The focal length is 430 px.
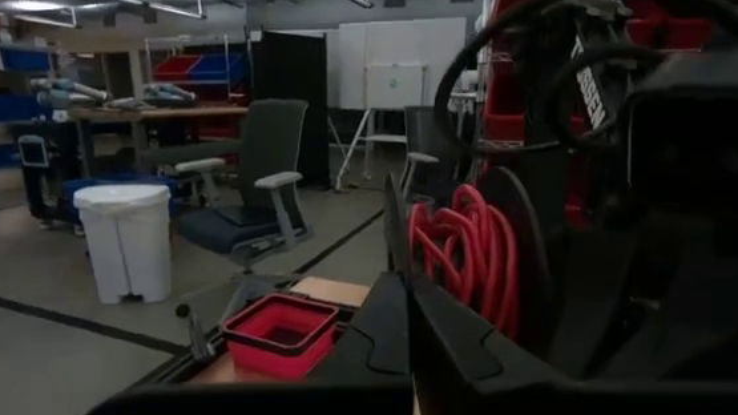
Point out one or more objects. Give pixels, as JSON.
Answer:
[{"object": "black disc", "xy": [525, 249]}]

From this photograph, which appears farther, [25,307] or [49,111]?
[49,111]

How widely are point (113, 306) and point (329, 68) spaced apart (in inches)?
135.21

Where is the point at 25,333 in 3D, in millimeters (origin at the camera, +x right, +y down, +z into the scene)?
(-1636, 601, 2030)

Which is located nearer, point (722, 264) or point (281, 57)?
point (722, 264)

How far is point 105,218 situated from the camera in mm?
2179

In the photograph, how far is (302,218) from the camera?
210.0 cm

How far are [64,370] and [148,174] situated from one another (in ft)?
5.190

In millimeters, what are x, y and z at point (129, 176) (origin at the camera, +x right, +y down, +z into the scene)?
(-1624, -210, 2929)

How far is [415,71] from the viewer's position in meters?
4.518

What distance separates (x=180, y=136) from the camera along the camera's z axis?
3858 mm

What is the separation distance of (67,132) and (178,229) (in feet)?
6.158

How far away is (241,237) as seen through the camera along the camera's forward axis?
75.24 inches

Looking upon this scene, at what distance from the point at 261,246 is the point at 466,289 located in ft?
6.387

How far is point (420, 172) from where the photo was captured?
9.780 feet

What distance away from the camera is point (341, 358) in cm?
6.4

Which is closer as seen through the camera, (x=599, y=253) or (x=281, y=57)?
(x=599, y=253)

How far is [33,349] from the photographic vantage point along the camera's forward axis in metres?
1.898
